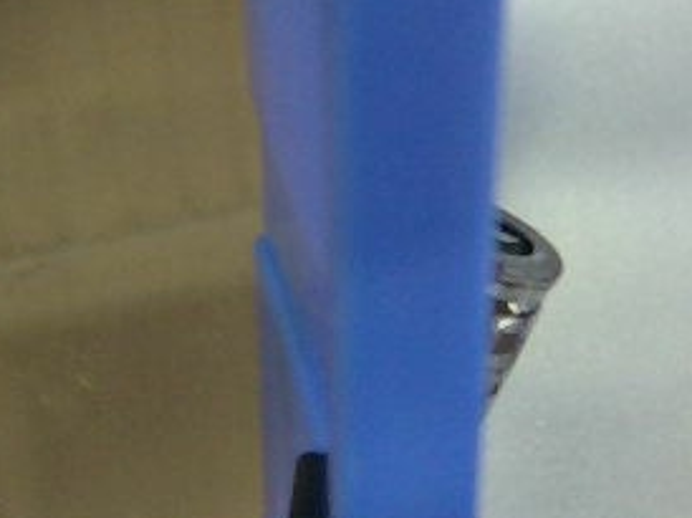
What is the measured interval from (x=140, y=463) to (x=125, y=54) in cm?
14.7

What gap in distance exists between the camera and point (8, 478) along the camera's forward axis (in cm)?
39.9

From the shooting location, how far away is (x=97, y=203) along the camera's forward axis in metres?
0.37

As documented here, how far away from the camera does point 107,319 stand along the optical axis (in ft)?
1.27

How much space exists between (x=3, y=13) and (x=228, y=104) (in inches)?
3.00

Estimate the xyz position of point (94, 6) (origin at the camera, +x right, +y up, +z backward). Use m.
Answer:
(-0.076, 0.076, -0.344)

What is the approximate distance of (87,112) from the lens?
0.36 m

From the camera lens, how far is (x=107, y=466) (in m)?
0.41

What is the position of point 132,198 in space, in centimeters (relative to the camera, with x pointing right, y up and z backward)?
(-6.9, 1.9, -37.3)

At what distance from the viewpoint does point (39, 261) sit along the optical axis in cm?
37.1

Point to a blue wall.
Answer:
[415,175]

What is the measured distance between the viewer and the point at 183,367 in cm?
40.4

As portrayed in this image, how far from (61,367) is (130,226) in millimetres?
54

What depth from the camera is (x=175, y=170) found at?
0.37 meters
